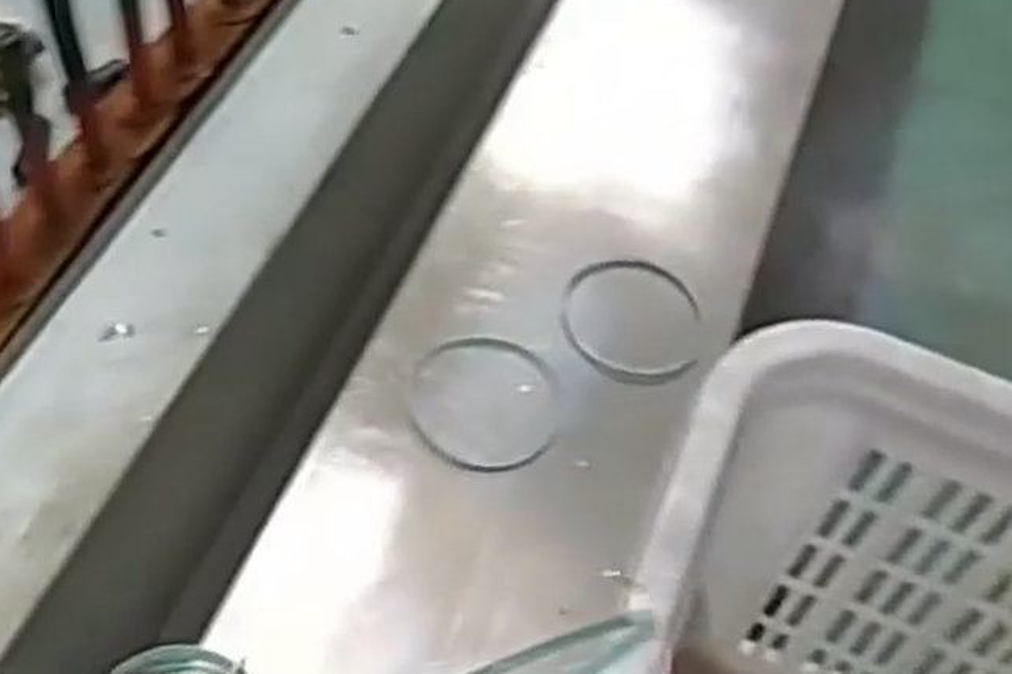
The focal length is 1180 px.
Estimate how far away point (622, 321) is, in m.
0.89
